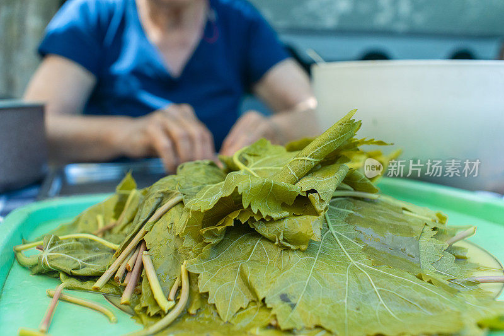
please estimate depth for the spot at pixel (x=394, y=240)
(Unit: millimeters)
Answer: Approx. 358 millimeters
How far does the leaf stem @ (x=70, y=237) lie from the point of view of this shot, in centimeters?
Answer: Approx. 38 centimeters
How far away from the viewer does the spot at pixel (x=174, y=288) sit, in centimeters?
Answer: Approx. 34 centimeters
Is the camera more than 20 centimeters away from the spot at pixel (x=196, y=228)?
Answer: Yes
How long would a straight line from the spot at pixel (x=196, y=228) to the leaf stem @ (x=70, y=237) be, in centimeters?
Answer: Approx. 10 centimeters
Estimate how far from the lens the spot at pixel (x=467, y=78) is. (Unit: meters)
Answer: Approx. 0.42 meters
